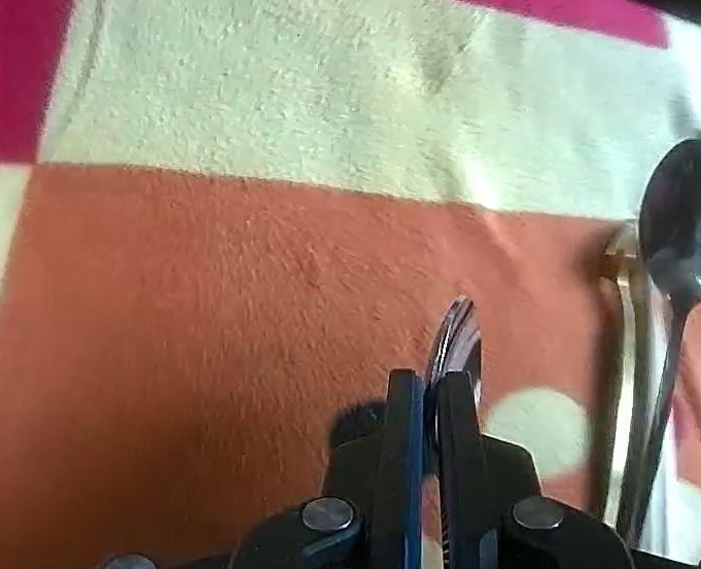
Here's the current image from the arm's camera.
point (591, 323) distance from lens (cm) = 22.8
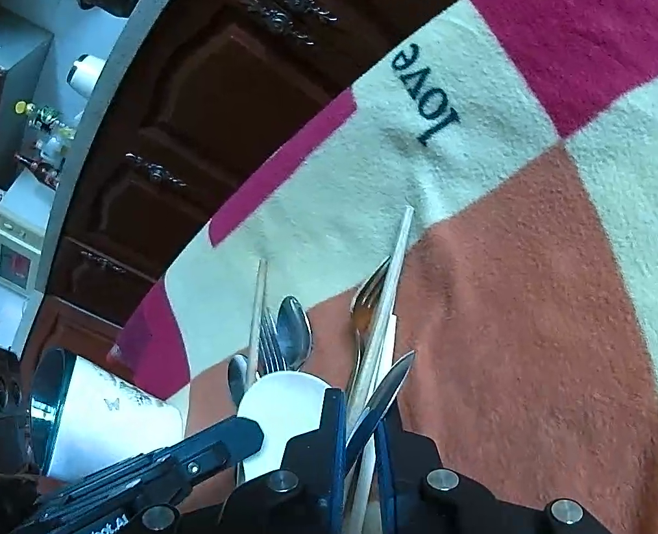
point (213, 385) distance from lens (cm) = 30.7
